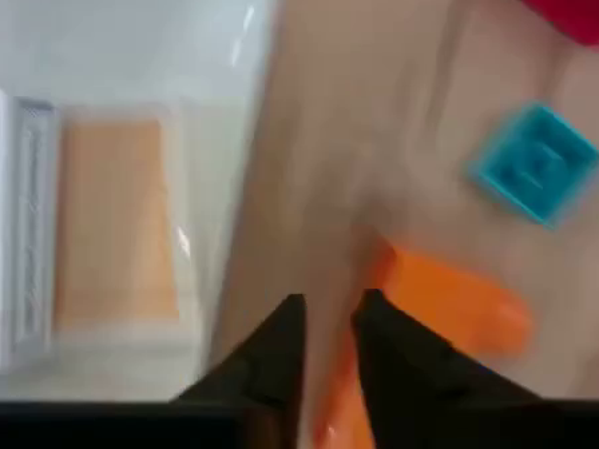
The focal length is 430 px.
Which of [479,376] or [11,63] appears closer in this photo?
[479,376]

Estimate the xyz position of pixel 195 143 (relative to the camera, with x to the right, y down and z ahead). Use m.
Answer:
(-0.038, -0.029, 0.157)

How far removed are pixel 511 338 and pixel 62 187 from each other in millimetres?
170

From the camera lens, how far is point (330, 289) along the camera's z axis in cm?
18.1

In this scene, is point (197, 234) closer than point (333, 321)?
Yes

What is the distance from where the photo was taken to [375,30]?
167mm

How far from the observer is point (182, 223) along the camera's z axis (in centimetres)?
15.2

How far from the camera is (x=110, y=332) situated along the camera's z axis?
0.16 metres

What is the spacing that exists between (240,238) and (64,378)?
3.50 inches

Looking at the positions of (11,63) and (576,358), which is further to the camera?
(576,358)

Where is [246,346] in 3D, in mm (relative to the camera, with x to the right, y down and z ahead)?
(-9, 21, 75)

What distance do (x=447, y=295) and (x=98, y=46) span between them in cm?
15.5

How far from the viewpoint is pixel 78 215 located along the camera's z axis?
0.15m

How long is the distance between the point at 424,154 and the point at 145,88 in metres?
0.11

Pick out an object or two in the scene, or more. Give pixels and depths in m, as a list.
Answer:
- orange block (445, 308): 0.150 m

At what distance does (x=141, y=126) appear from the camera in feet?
0.48

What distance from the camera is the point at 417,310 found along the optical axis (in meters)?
0.15

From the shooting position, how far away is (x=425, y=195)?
17.6cm
